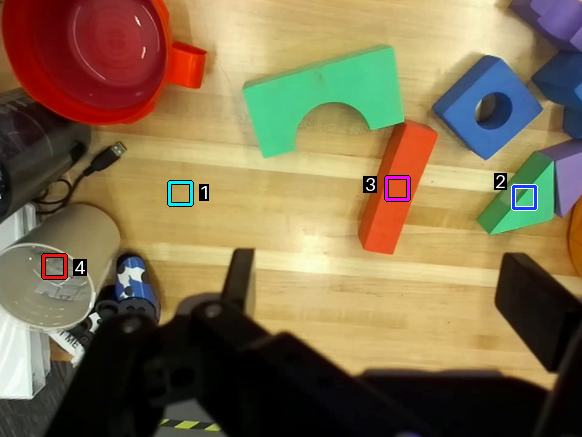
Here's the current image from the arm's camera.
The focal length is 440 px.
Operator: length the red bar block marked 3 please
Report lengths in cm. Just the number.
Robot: 15.1
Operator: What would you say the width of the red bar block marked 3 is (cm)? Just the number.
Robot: 4.6
